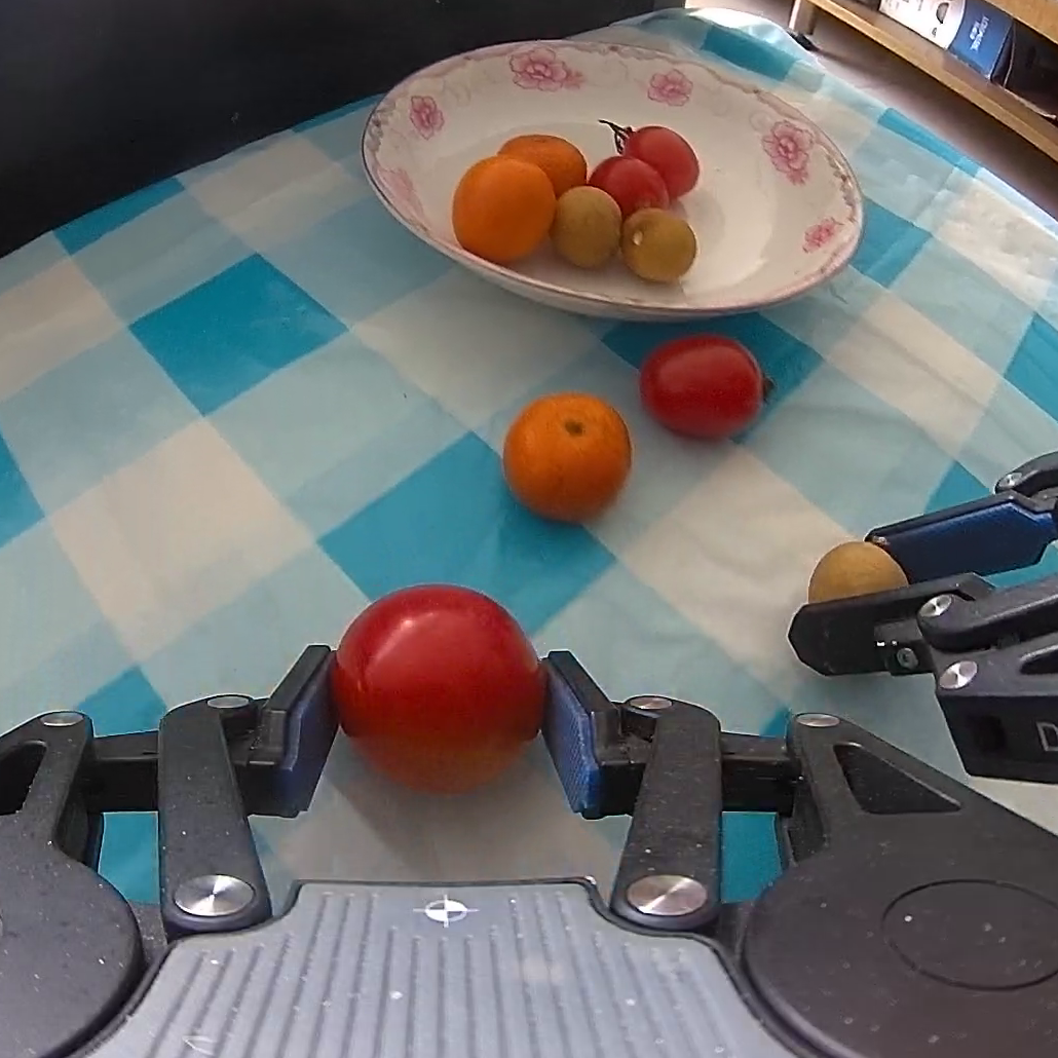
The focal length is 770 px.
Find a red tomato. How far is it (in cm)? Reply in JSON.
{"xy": [438, 680], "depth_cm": 12.8}
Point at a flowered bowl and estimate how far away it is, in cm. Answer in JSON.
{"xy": [775, 208], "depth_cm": 26.8}
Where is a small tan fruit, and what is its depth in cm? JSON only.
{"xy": [855, 569], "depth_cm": 16.5}
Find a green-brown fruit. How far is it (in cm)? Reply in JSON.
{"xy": [587, 226], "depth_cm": 23.3}
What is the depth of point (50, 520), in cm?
20.0
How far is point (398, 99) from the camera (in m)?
0.271
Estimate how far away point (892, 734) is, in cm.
16.7
